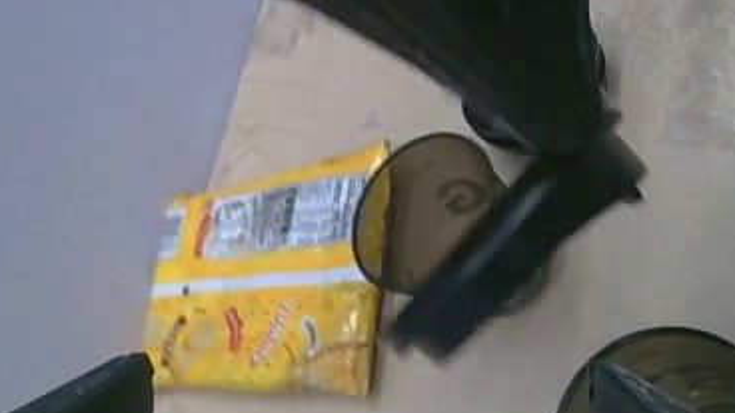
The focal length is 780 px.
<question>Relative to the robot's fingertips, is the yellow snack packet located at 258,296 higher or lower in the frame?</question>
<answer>In the frame, the yellow snack packet located at 258,296 appears higher than the robot's fingertips.</answer>
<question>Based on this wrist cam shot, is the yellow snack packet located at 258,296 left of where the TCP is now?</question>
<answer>Yes.</answer>
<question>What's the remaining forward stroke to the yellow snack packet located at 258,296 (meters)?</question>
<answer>In the gripper's forward direction, the gap from the tips to the yellow snack packet located at 258,296 measures 0.27m.</answer>
